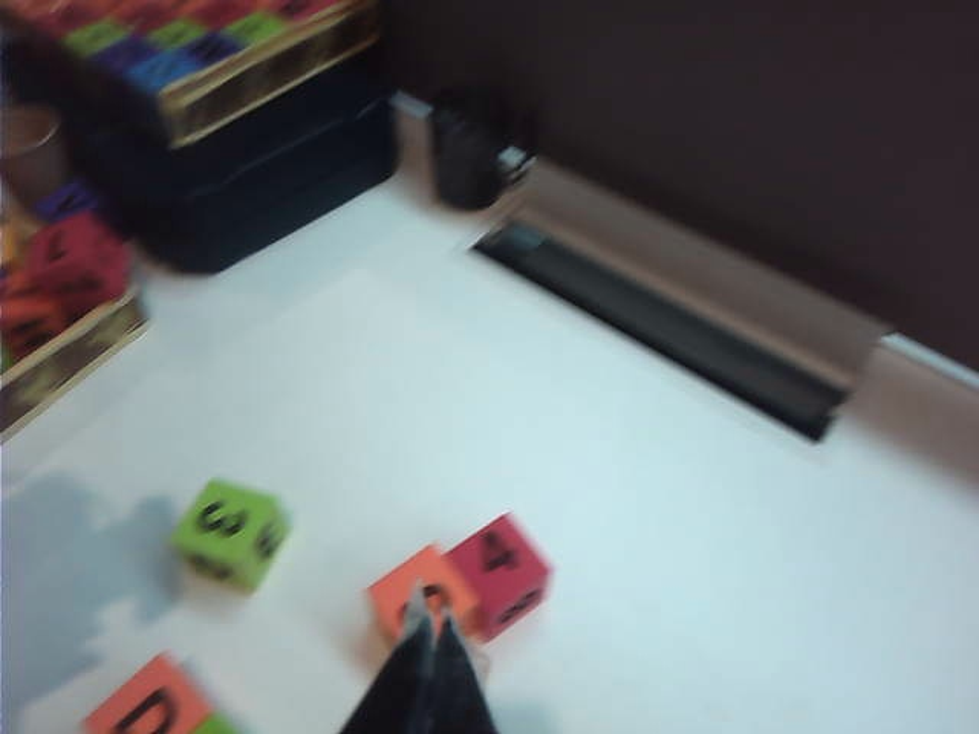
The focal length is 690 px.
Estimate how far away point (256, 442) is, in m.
0.559
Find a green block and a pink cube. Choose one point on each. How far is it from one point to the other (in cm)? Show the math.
Green block: pixel (230, 535), depth: about 45.4 cm
Pink cube: pixel (505, 569), depth: about 44.6 cm
Gap in the image plane: about 18.0 cm
Depth gap = 45.4 - 44.6 = 0.8 cm
Total distance = sqrt(gap in the image plane^2 + depth gap^2) = sqrt(18.0^2 + 0.8^2) = 18.0 cm
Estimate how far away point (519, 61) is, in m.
0.674
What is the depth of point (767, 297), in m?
0.626
